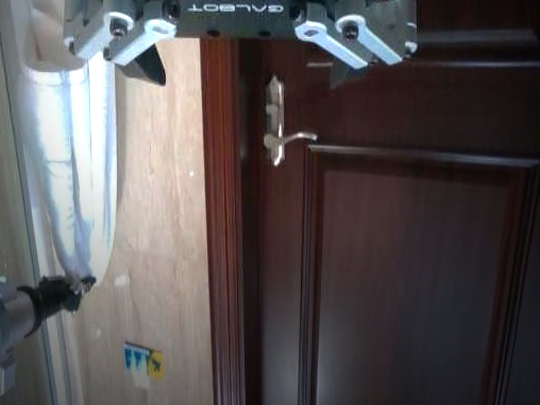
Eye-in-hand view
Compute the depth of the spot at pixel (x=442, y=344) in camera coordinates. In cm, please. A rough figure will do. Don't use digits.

Seventy-five centimetres

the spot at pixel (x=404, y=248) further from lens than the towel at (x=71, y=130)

Yes

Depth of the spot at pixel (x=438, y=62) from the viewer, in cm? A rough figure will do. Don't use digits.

Sixty-three centimetres

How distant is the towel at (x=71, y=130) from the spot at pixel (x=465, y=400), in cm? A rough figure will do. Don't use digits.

Ninety-one centimetres

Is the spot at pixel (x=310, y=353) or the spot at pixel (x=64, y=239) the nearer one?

The spot at pixel (x=64, y=239)

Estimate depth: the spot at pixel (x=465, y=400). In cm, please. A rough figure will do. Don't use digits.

Seventy-six centimetres

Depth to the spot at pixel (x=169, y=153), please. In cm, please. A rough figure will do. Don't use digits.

Seventy-five centimetres

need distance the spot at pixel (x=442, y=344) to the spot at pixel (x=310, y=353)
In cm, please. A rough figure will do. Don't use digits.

Thirty centimetres

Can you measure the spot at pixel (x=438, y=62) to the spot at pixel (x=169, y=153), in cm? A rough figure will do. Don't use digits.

Fifty-five centimetres

